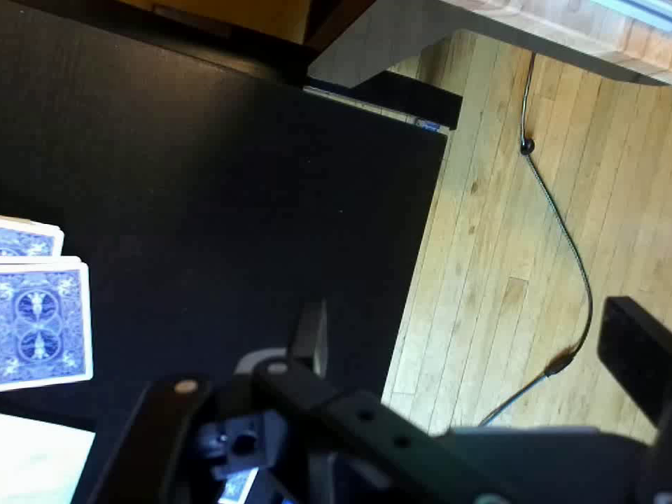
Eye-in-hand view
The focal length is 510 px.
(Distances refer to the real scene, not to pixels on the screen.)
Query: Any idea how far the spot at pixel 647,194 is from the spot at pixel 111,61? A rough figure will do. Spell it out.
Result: one hundred forty-five centimetres
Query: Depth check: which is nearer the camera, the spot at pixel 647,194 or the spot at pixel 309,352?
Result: the spot at pixel 309,352
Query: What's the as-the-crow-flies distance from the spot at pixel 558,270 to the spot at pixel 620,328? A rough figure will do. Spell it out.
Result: one hundred thirty-two centimetres
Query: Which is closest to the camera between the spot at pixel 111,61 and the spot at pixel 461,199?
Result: the spot at pixel 111,61
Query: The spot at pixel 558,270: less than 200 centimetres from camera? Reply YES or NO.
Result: YES
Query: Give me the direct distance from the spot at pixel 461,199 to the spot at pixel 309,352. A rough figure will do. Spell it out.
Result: one hundred eighteen centimetres
